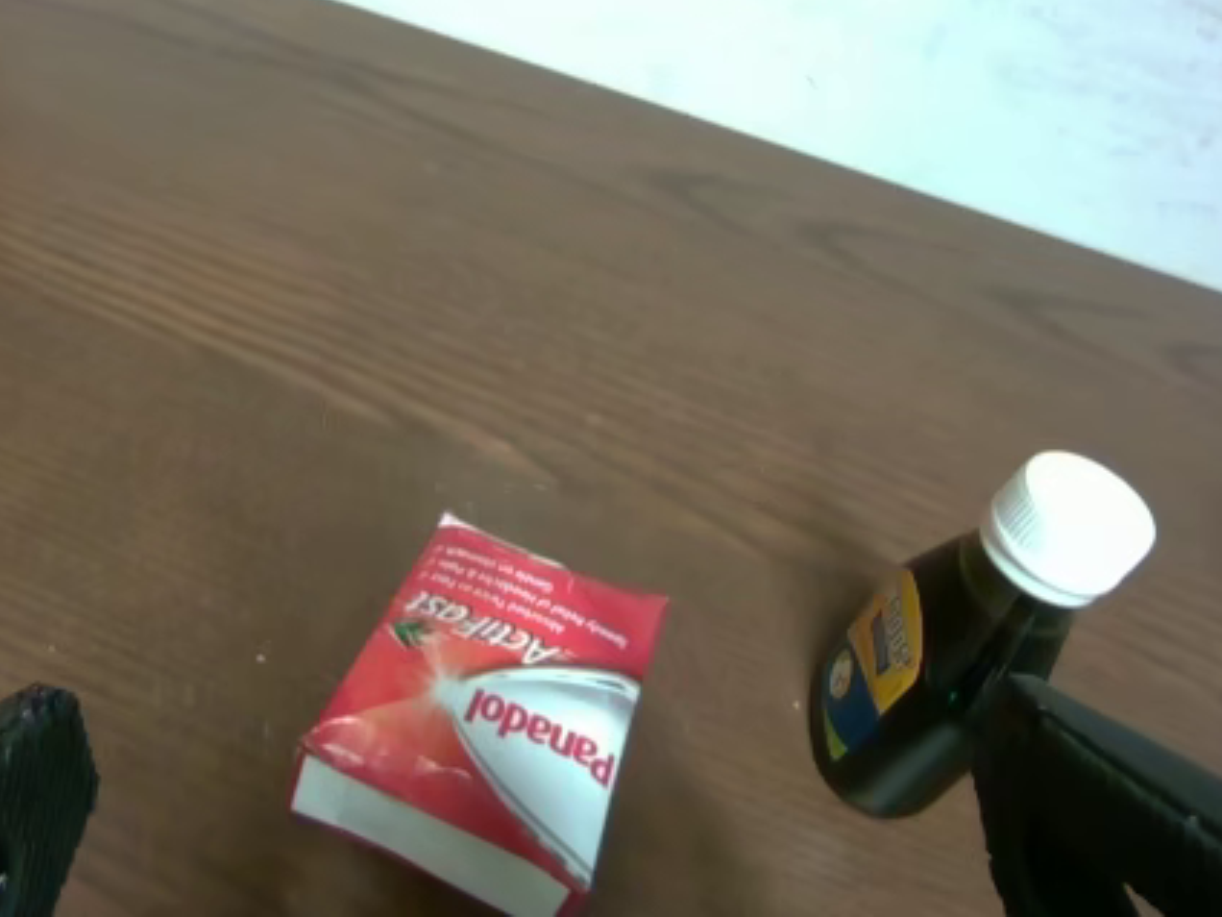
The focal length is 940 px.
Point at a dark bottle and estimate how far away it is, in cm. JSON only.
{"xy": [961, 627], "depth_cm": 22.4}
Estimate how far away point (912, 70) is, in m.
0.545
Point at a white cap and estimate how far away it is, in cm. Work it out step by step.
Location: (1070, 532)
Edge pixels: (1013, 476), (1117, 580)
Size in pixels = √((1117 − 1013)² + (580 − 476)²) = 147 px
Real size ≈ 3.0 cm
Distance = focal length × real size ÷ size in pixels = 940 × 3.0 ÷ 147 = 19.2 cm
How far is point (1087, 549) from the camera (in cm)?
20.2
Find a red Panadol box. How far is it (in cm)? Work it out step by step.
Location: (462, 754)
Edge pixels: (353, 667), (619, 768)
Size in pixels = √((619 − 353)² + (768 − 667)²) = 285 px
Real size ≈ 6.8 cm
Distance = focal length × real size ÷ size in pixels = 940 × 6.8 ÷ 285 = 22.4 cm
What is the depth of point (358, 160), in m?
0.468
